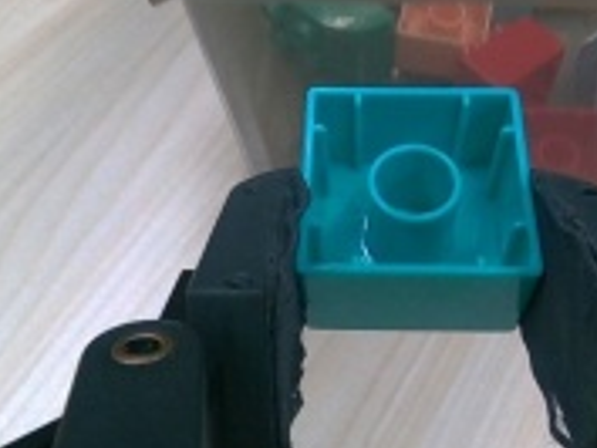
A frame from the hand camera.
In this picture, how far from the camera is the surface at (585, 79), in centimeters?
16.3 cm
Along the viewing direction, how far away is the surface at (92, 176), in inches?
10.5 in
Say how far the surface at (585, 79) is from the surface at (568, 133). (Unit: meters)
0.024 m
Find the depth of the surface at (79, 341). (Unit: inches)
9.3 in
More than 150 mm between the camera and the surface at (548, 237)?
no
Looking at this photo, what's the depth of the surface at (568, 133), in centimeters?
18.5 cm
